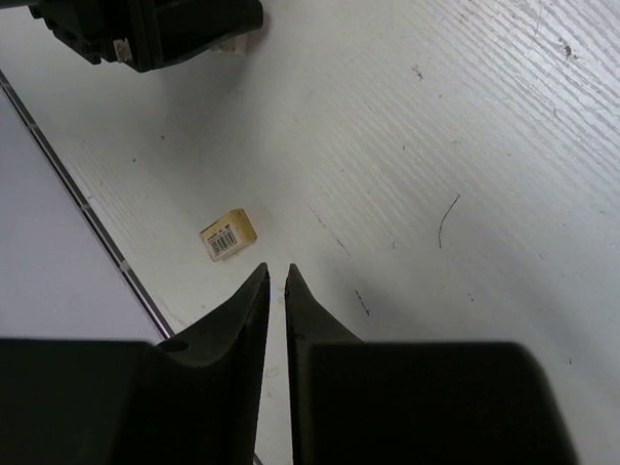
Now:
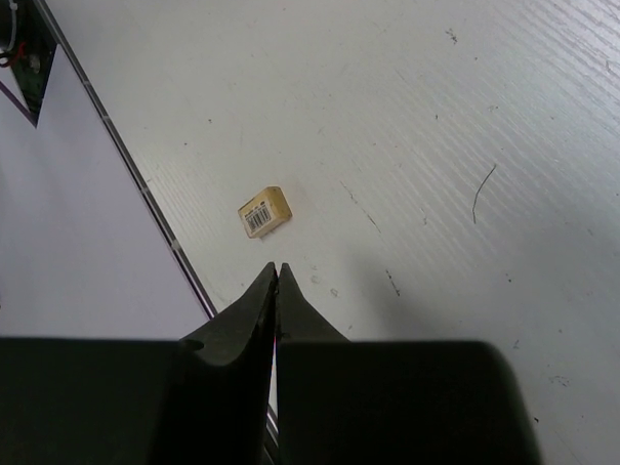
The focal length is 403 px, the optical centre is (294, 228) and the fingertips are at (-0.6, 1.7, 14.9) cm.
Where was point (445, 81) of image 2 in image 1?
[411, 114]
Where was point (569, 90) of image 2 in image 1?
[523, 131]
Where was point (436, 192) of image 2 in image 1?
[403, 218]
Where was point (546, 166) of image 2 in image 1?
[504, 198]
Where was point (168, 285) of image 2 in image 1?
[117, 307]
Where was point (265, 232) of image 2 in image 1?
[228, 255]
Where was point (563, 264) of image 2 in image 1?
[518, 285]
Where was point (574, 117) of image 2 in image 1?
[527, 155]
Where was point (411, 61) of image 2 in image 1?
[378, 93]
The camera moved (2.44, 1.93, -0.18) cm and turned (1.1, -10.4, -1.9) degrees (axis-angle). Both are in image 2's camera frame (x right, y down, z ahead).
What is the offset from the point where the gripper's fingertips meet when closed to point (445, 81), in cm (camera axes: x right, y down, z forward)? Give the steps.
In image 1: (411, 114)
Lens distortion: small
Without the rotation = (411, 114) rotated by (-1.1, 10.4, 1.9) degrees = (499, 120)
Disparity in x = 499 - 445 = 54 px
Pixels from centre = 499 - 294 = 205 px
Depth = (focal length × move right - pixels from centre × move ahead) / disparity = (403 × 2.44 - 205 × (-0.18)) / 54 = (983.32 - (-36.9)) / 54 = 1020.22 / 54 = 18.9 cm
Right of the camera = (x - centre x) × depth / focal length = (445 - 294) × 18.9 / 403 = 7.1 cm
Down from the camera = (y - centre y) × depth / focal length = (81 - 228) × 18.9 / 403 = -6.9 cm
Offset = (right, down, depth) - fingertips = (7.1, -6.9, 18.9) - (-0.6, 1.7, 14.9) = (7.7, -8.6, 4.0) cm
Between the fingers? no
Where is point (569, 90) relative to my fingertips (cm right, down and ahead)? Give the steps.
In image 1: (523, 131)
Lens distortion: small
Without the rotation = (523, 131) rotated by (-1.1, 10.4, 1.9) degrees = (634, 137)
Disparity in x = 634 - 569 = 65 px
Pixels from centre = 634 - 294 = 340 px
Depth = (focal length × move right - pixels from centre × move ahead) / disparity = (403 × 2.44 - 340 × (-0.18)) / 65 = (983.32 - (-61.2)) / 65 = 1044.52 / 65 = 16.1 cm
Right of the camera ≈ 11.2 cm
Down from the camera ≈ -5.6 cm
Offset = (right, down, depth) - fingertips = (11.2, -5.6, 16.1) - (-0.6, 1.7, 14.9) = (11.8, -7.3, 1.2) cm
Between the fingers? no
